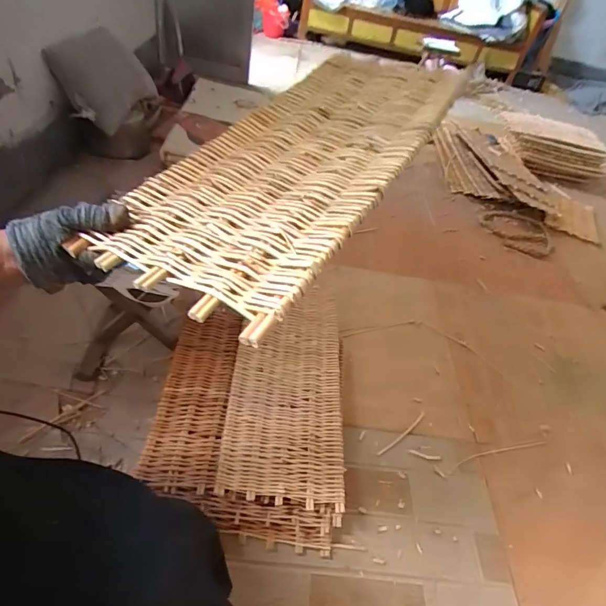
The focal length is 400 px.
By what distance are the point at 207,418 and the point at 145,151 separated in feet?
3.340

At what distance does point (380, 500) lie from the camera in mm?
824

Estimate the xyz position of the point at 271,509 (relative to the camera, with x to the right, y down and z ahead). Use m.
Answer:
(-0.056, 0.369, 0.724)

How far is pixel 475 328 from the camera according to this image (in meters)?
1.242

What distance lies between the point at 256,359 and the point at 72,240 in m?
0.559

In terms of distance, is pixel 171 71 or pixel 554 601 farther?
pixel 171 71

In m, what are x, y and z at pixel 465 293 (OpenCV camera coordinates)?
(0.546, -0.031, 1.362)

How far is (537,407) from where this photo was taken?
103.0 cm

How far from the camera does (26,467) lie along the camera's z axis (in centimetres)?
40.0

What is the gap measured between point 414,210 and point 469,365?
0.719 meters

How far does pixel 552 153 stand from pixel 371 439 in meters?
1.798

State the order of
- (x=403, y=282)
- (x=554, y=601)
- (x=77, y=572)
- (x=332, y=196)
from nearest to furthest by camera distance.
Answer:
(x=77, y=572) → (x=332, y=196) → (x=554, y=601) → (x=403, y=282)

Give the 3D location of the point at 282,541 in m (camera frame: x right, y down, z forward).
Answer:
(-0.038, 0.432, 0.734)

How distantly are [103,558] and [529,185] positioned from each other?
190.4 centimetres

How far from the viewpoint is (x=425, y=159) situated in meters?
1.932

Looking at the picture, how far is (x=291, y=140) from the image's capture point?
50.0cm

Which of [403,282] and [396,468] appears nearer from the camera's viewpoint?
[396,468]

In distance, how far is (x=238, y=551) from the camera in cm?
71.0

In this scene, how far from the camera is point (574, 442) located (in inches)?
38.15

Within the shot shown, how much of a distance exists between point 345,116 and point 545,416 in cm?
89.8

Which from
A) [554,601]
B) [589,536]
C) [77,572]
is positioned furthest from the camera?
[589,536]

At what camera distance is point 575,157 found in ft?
6.407
